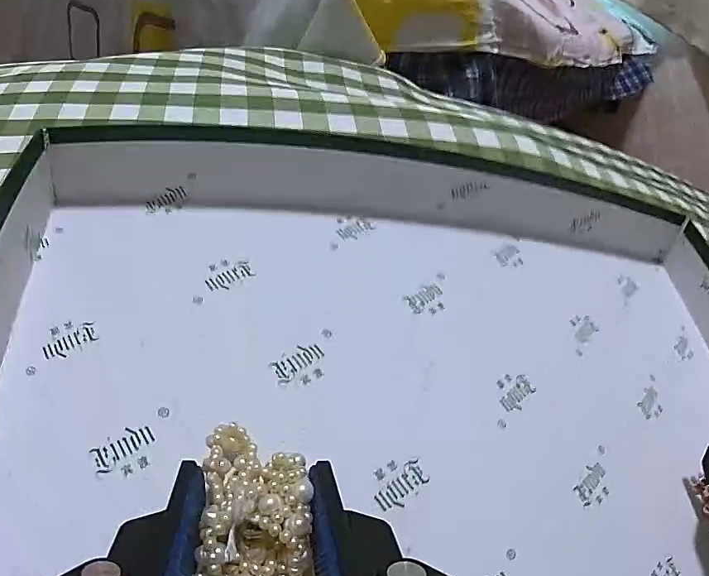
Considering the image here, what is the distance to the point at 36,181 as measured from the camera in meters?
0.157

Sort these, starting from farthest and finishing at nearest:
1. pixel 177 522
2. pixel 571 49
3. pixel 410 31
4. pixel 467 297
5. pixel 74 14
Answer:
pixel 571 49, pixel 74 14, pixel 410 31, pixel 467 297, pixel 177 522

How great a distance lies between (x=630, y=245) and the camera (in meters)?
0.258

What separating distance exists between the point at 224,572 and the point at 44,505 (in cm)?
5.2

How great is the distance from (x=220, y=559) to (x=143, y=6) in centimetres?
57.0

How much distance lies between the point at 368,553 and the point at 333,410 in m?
0.071

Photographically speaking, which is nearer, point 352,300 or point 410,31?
point 352,300

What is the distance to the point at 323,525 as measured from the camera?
0.291ft

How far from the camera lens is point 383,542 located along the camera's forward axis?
8.2 centimetres

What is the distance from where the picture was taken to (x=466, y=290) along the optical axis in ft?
0.661

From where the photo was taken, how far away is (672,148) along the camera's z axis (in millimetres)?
1408

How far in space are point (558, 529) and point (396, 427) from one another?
0.206 ft

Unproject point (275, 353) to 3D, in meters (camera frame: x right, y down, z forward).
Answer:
(-0.025, 0.020, 0.157)

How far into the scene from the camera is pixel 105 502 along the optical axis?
110mm

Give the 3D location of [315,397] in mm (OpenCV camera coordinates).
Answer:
(-11, 32, 150)

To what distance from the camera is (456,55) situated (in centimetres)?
50.9

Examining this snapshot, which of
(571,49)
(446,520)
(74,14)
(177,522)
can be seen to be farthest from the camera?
(571,49)

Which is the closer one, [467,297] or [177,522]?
[177,522]

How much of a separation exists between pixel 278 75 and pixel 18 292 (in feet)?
0.788

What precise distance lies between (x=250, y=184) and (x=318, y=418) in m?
0.100

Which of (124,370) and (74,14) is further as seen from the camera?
(74,14)

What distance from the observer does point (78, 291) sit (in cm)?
15.3

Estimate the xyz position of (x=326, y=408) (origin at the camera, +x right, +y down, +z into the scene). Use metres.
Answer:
(-0.008, 0.035, 0.148)
